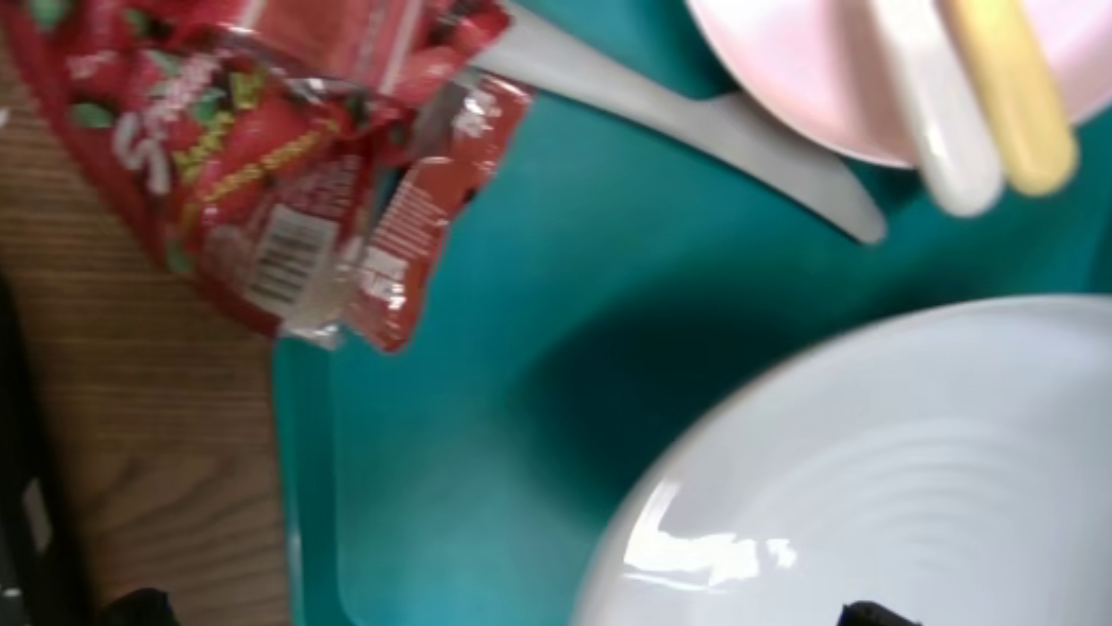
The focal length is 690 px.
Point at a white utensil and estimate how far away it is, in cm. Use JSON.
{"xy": [941, 109], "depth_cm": 19.2}
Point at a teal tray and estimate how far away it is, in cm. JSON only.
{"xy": [639, 279], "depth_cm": 23.2}
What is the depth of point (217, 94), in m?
0.152
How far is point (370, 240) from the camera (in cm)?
20.0
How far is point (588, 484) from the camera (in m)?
0.257
